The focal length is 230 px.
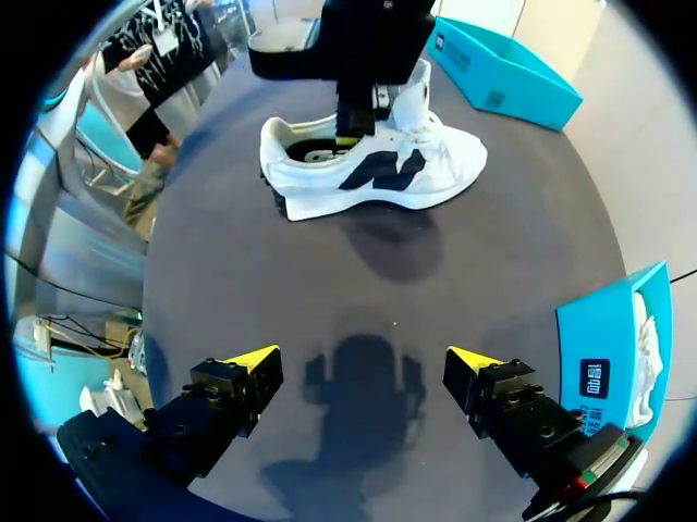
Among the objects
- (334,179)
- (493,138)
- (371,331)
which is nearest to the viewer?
(334,179)

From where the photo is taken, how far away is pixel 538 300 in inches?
9.81

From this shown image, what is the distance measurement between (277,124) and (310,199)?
9.7 cm

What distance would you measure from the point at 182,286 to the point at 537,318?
50.1 centimetres

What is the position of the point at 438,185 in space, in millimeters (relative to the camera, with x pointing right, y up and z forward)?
(88, 98, 250)

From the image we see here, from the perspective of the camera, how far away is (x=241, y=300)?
0.25m

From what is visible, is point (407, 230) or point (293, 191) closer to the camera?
point (293, 191)

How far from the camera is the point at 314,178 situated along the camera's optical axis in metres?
0.21

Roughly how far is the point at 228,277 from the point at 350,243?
16.4 cm

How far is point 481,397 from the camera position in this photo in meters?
0.07

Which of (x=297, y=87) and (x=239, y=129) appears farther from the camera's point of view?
(x=297, y=87)

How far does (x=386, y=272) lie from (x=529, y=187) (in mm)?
297

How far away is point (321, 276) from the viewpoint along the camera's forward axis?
0.26m

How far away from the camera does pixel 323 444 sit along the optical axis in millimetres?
206

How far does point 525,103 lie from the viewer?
30.5 centimetres

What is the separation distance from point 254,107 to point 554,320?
2.186 ft

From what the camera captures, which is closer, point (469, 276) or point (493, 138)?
point (469, 276)

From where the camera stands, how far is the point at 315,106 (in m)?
0.34

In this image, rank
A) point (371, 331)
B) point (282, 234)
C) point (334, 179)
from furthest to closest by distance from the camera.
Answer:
point (282, 234)
point (371, 331)
point (334, 179)

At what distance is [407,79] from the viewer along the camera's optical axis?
116 mm

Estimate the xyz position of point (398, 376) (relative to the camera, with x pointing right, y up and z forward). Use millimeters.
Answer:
(37, -120, 229)

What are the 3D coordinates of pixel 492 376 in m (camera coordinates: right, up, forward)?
(0.048, -0.041, 0.069)

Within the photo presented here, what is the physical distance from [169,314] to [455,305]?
0.40m
